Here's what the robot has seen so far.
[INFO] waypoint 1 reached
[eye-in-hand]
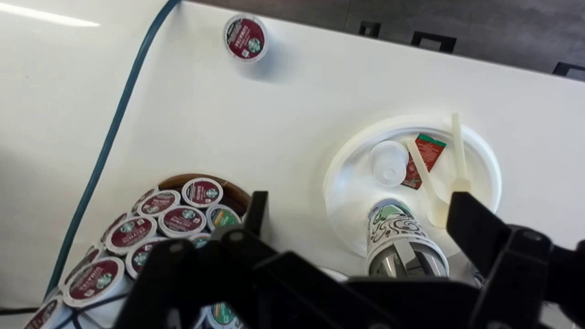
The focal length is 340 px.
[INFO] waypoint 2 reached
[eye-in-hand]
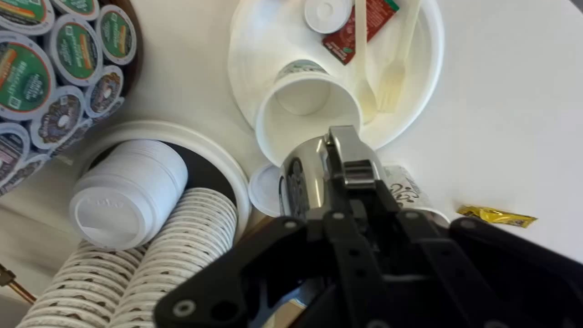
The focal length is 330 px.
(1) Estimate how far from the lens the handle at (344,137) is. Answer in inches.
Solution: 7.2 inches.
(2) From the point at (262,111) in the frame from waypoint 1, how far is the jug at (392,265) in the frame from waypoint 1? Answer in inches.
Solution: 9.4 inches.
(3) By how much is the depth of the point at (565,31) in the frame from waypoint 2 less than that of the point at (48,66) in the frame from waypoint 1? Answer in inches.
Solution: 3.4 inches.
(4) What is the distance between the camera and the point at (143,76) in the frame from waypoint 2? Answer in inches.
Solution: 14.5 inches.
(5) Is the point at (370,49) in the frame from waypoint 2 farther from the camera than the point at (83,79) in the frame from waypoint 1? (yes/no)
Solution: No.
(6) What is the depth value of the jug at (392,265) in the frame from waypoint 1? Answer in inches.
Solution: 12.7 inches.
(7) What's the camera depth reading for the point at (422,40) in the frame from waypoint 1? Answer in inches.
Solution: 47.0 inches.
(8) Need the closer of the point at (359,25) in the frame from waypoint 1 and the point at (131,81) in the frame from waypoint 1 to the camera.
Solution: The point at (131,81) in the frame from waypoint 1.
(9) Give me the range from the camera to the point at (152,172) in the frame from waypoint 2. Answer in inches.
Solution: 13.8 inches.
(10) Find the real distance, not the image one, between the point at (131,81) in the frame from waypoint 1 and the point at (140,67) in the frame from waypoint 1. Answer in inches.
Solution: 0.9 inches.
